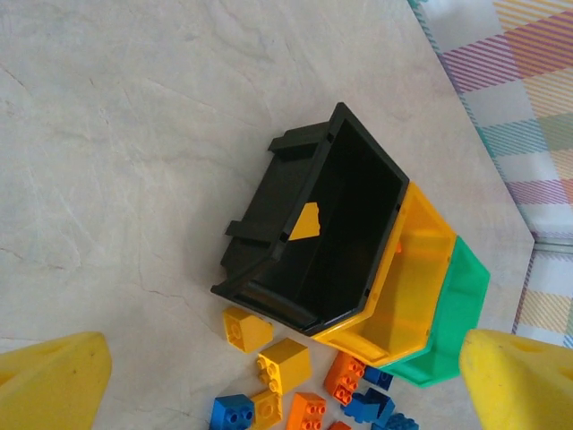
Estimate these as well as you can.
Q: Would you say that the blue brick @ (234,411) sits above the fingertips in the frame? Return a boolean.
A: false
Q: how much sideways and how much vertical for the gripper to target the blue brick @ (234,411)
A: 41 mm to the left, 211 mm down
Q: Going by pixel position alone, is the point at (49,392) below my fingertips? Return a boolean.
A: true
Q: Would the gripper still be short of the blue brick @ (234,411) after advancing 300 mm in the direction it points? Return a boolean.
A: false
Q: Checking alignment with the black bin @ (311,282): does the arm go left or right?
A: right
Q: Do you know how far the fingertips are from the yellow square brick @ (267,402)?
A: around 285 mm
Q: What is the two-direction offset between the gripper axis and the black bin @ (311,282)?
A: 30 mm to the right, 147 mm down
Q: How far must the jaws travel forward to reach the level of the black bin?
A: around 227 mm
